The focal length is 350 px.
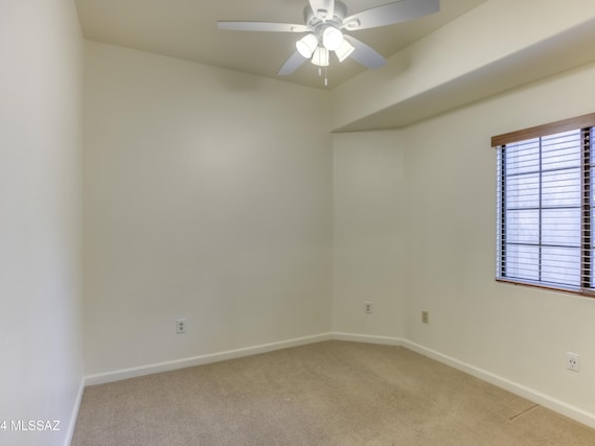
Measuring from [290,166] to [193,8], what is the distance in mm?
1641

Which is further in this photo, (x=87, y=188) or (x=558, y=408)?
(x=87, y=188)

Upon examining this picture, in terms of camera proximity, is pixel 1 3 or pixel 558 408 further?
pixel 558 408

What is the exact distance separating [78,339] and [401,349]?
2800 millimetres

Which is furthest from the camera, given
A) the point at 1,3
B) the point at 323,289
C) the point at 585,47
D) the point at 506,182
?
the point at 323,289

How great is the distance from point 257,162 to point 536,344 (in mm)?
2718

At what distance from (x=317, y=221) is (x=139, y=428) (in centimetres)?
235

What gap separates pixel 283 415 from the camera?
2.31m

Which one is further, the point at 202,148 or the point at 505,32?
the point at 202,148

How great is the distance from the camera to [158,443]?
2037 millimetres

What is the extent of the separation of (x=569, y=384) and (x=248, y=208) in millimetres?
2793

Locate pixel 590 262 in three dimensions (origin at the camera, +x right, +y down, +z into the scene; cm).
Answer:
(187, 25, 219)

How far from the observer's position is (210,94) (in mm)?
3186

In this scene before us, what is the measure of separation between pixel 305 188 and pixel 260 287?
1.12 m

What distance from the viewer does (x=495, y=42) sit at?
83.8 inches

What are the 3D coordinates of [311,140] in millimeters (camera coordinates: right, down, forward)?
(145, -878, 3711)

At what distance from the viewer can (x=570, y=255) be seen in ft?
7.58

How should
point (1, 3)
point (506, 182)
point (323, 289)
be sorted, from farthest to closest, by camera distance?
point (323, 289), point (506, 182), point (1, 3)

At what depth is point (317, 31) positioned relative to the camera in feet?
6.75

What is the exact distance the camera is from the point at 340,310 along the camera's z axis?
3.80 metres

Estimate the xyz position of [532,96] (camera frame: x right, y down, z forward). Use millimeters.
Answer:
(1677, -902, 2461)

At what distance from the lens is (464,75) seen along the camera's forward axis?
2341mm

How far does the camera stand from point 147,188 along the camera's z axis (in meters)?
2.93
